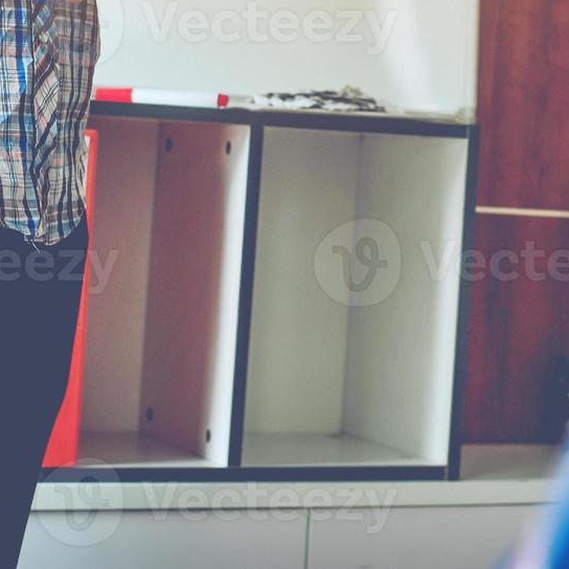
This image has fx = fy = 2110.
Input: In terms of distance to the camera, which is greater: the white shelf unit located at (x=274, y=295) or the red folder?
Output: the white shelf unit
Input: real length of the red folder?
Output: 0.33 m
Input: Depth estimate for the shelf compartment located at (x=163, y=293), please.
Output: 2.30 m
